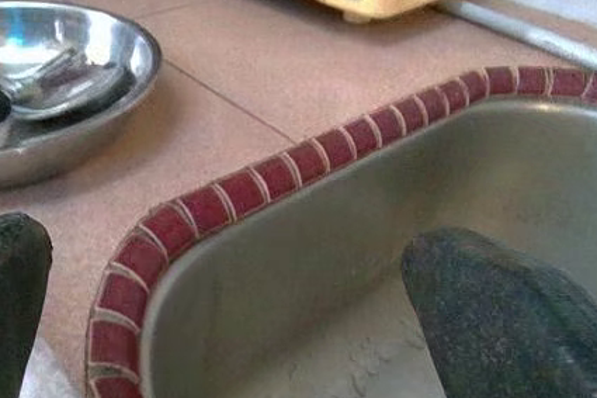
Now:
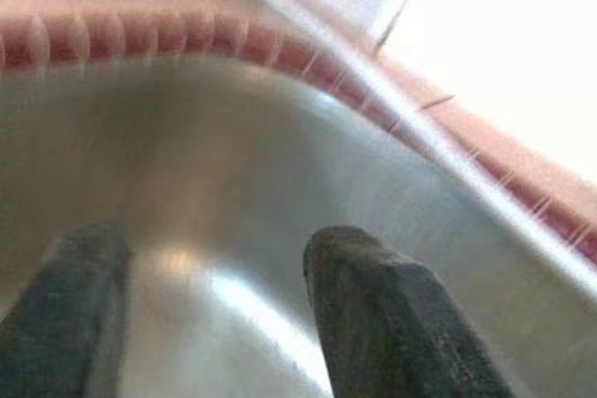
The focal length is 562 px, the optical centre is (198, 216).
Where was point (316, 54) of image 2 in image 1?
[591, 78]
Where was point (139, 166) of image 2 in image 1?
[436, 206]
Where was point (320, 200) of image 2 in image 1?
out of view
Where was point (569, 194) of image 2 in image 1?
out of view
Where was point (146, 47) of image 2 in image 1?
[441, 112]
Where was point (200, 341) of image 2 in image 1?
hidden
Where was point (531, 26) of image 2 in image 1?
out of view
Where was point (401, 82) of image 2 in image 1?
out of view
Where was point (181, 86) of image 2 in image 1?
[469, 134]
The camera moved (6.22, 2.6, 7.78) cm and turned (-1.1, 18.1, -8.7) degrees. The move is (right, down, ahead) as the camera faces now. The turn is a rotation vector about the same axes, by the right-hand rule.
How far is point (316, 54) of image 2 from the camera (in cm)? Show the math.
Same point in image 1: (591, 78)
Lens distortion: small
With the camera's turn undone = (591, 78) rotated by (1.1, -18.1, 8.7) degrees = (384, 128)
Shift in y = 128 - 54 = 74 px
Pixels from centre = 128 - 216 = -88 px
Depth = (focal length × move down - pixels from centre × move ahead) / shift = (562 × 2.6 - (-88) × 7.78) / 74 = (1461.2 - (-684.64)) / 74 = 2145.84 / 74 = 29.0 cm
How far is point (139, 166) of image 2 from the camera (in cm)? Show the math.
Same point in image 1: (436, 206)
Lens distortion: small
With the camera's turn undone = (436, 206) rotated by (1.1, -18.1, 8.7) degrees = (246, 217)
Shift in x = 246 - 139 = 107 px
Pixels from centre = 246 - 198 = 48 px
Depth = (focal length × move right - pixels from centre × move ahead) / shift = (562 × 6.22 - 48 × 7.78) / 107 = (3495.64 - 373.44) / 107 = 3122.2 / 107 = 29.2 cm
